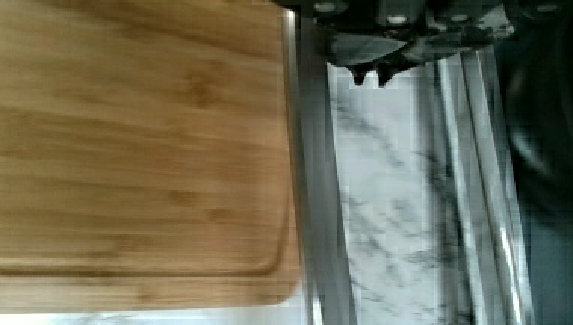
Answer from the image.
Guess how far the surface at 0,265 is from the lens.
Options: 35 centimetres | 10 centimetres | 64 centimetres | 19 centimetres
19 centimetres
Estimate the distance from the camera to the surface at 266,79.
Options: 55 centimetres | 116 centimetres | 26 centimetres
26 centimetres
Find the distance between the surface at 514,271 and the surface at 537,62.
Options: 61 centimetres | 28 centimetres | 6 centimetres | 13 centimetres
13 centimetres
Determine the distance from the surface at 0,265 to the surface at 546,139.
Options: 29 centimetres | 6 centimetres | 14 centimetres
29 centimetres
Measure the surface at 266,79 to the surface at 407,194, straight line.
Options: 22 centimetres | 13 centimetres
13 centimetres
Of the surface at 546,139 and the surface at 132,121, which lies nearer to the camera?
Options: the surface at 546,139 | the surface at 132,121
the surface at 132,121
